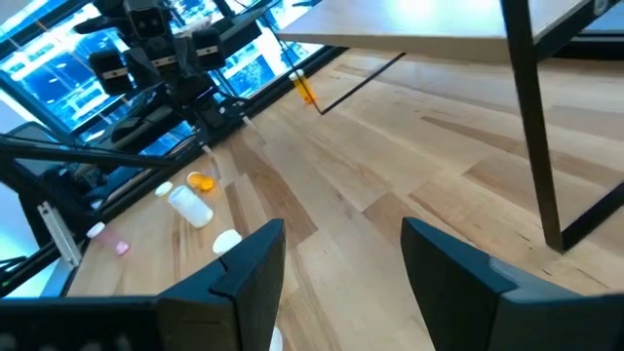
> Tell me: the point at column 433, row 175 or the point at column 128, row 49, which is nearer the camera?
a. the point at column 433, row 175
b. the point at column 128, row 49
a
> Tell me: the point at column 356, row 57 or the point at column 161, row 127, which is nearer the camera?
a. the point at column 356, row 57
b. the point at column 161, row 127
a
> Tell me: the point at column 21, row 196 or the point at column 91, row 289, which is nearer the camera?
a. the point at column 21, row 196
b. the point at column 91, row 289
b
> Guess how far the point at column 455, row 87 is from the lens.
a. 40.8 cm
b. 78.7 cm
a
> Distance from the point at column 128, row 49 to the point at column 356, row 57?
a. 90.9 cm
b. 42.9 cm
b
